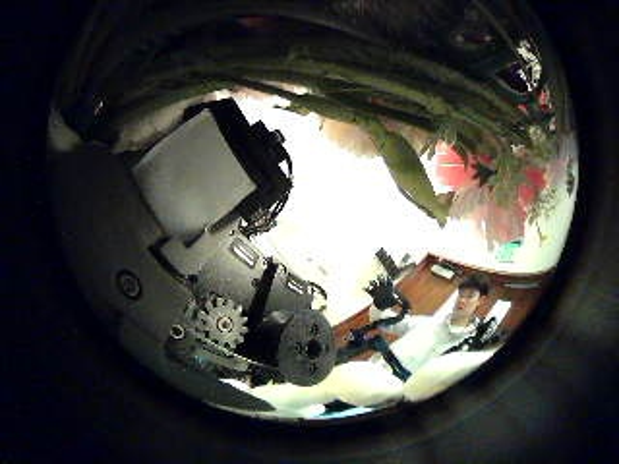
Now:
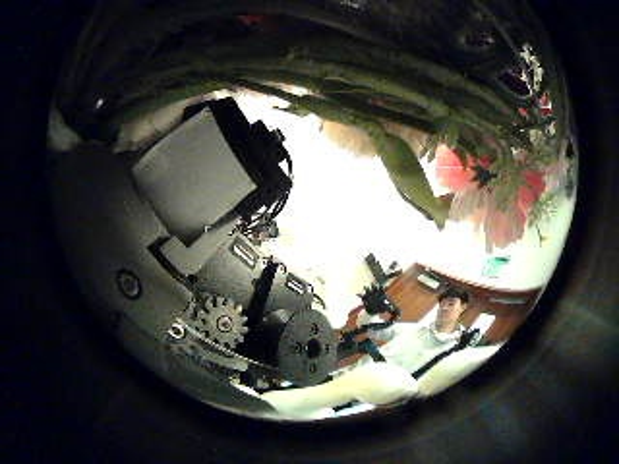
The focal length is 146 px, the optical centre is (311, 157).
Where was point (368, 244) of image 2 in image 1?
[377, 239]
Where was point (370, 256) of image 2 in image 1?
[381, 250]
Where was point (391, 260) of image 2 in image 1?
[403, 252]
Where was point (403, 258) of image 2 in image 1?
[414, 250]
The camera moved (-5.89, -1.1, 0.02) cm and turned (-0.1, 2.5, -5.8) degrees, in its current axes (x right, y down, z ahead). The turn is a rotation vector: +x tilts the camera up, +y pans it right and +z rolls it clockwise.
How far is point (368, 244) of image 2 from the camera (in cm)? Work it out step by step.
Match in image 1: (377, 239)
Lens distortion: too large to triangulate
Estimated depth ≈ 126.8 cm
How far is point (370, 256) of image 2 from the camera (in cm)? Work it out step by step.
Match in image 1: (381, 250)
Lens distortion: too large to triangulate
Estimated depth ≈ 122.4 cm
